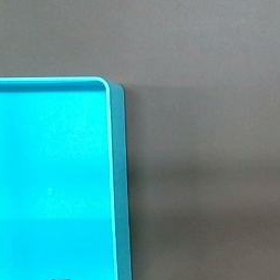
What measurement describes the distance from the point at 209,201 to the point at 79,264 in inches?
8.38

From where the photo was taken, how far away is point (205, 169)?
60.4 centimetres

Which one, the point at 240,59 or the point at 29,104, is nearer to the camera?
the point at 240,59

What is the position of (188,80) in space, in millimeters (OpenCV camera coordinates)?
(68, -83, 591)

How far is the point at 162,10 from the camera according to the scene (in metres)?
0.584

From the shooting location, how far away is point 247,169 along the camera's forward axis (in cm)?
59.2

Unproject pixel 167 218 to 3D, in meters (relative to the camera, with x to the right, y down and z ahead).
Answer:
(0.041, 0.113, 0.626)

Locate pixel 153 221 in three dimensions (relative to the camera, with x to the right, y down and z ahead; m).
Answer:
(0.021, 0.118, 0.631)

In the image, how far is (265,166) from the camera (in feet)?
1.922

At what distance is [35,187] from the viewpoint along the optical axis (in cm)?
65.7

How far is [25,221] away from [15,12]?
11.65 inches

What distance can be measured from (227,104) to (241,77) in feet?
0.141

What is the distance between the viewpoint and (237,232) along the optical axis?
23.95 inches

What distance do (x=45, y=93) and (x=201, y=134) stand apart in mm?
225

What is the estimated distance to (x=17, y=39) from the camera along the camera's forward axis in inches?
24.90

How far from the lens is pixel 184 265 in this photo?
2.073ft

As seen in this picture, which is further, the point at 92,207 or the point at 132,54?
the point at 92,207

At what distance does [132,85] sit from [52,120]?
12.3 cm

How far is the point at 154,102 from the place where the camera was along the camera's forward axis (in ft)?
1.985
